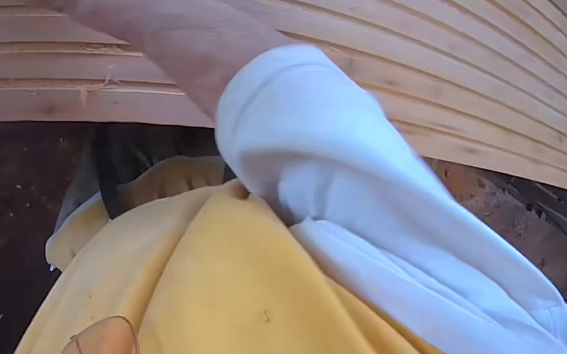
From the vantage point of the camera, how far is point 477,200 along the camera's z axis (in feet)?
6.144

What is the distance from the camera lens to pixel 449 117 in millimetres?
515

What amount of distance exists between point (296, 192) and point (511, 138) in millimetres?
494

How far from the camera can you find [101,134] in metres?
0.651

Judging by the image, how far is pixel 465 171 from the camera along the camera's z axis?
1848 mm

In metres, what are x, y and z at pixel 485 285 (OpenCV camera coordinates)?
(0.095, 0.046, 0.170)

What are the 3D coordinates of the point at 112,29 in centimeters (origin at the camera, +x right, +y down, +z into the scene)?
(-10.8, -10.1, 24.4)

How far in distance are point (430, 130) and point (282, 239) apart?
1.254 feet

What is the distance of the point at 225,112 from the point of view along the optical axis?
25.7cm

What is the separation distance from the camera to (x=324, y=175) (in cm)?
24.1

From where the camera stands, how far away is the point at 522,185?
4.796 ft

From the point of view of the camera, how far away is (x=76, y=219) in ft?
1.591

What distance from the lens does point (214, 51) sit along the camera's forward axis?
24.8cm

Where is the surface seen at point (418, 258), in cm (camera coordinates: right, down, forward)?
(6.4, 3.6, 18.4)
